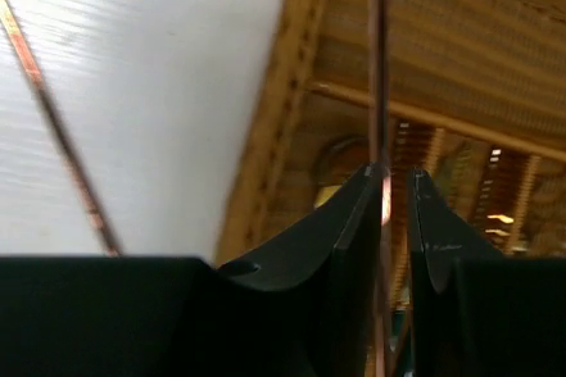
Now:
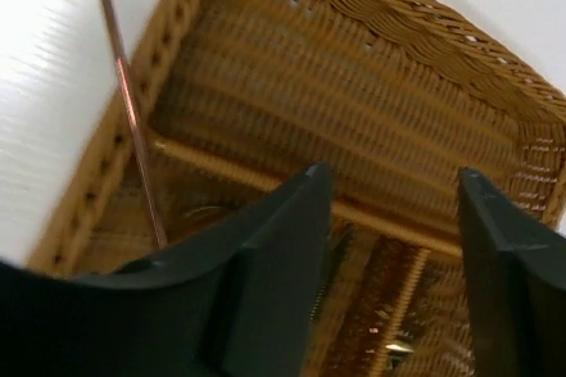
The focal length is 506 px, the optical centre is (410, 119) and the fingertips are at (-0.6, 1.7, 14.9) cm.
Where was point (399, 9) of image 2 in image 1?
out of view
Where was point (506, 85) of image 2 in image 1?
out of view
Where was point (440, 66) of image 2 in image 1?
out of view
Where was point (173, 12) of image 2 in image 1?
out of view
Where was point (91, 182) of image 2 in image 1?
[279, 121]
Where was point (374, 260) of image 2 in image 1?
[485, 176]
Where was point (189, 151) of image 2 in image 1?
[346, 88]
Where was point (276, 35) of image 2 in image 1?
out of view
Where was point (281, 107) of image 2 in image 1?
[395, 47]
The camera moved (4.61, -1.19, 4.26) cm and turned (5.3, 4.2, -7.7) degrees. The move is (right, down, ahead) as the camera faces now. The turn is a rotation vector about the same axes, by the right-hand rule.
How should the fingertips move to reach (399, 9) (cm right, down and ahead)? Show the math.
In image 1: out of view, so can't triangulate
Depth by eye ~ 27.8 cm
Right of the camera = (x - centre x) * depth / focal length = (399 - 410) * 27.8 / 506 = -0.6 cm
Down from the camera = (y - centre y) * depth / focal length = (9 - 119) * 27.8 / 506 = -6.0 cm
Offset = (right, down, depth) - fingertips = (-0.6, -6.0, 27.8) - (-0.6, 1.7, 14.9) = (0.0, -7.7, 12.9) cm
Would closing now pinch that exact spot? no
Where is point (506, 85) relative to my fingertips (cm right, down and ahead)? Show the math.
In image 1: out of view, so can't triangulate
Depth by eye ~ 34.0 cm
Right of the camera = (x - centre x) * depth / focal length = (506 - 410) * 34.0 / 506 = 6.5 cm
Down from the camera = (y - centre y) * depth / focal length = (85 - 119) * 34.0 / 506 = -2.3 cm
Offset = (right, down, depth) - fingertips = (6.5, -2.3, 34.0) - (-0.6, 1.7, 14.9) = (7.1, -4.0, 19.1) cm
Would closing now pinch that exact spot? no
